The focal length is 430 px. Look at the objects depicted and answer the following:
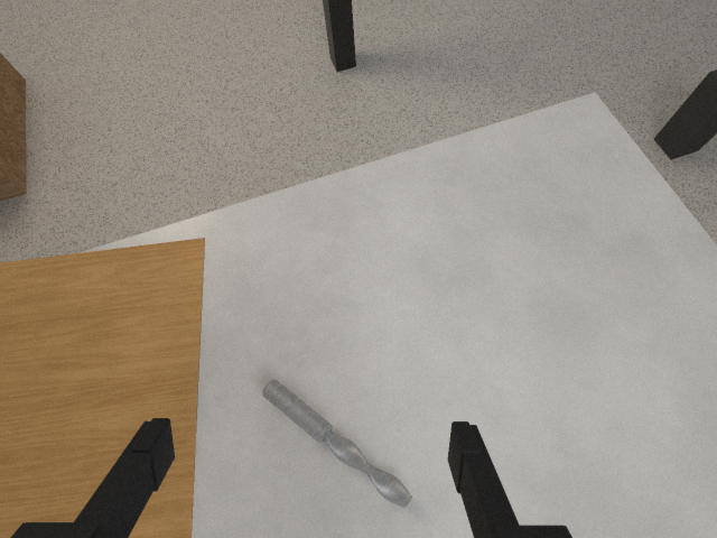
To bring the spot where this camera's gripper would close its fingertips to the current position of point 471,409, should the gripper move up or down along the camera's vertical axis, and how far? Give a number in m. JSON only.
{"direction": "down", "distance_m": 0.023}

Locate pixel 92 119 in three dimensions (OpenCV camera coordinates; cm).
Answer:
(-87.0, -48.9, 139.4)

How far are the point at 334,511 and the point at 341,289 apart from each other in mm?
123

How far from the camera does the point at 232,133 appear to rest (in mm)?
1336

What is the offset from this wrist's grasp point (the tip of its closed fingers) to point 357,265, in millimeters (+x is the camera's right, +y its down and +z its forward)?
(15, -58, 138)

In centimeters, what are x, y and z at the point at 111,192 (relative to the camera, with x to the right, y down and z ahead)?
(-73.5, -22.8, 126.8)

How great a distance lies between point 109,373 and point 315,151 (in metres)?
1.115

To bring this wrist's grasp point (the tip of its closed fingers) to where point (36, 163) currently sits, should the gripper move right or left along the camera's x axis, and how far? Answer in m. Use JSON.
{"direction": "left", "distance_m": 0.990}

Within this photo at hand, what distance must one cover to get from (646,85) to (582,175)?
1.366 metres

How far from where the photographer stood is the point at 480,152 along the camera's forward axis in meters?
0.309

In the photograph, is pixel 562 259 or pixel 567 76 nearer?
pixel 562 259

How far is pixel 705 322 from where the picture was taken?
25.0 cm

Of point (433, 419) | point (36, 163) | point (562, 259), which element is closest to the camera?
point (433, 419)

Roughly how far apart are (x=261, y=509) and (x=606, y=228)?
0.879ft

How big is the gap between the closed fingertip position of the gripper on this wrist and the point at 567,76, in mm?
1549

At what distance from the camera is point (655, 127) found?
1.259m

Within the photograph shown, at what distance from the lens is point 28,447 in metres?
0.241

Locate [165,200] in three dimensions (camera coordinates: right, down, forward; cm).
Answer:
(-56.5, -20.1, 124.6)

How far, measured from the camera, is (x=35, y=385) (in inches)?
10.06

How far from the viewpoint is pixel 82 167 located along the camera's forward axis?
131.3 centimetres

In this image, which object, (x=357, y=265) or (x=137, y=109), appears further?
(x=137, y=109)

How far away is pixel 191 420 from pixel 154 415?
22 millimetres

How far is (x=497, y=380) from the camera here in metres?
0.243

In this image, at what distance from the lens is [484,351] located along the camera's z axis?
0.250 meters

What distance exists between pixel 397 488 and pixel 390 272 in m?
0.123

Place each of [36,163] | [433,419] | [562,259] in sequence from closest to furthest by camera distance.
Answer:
[433,419], [562,259], [36,163]
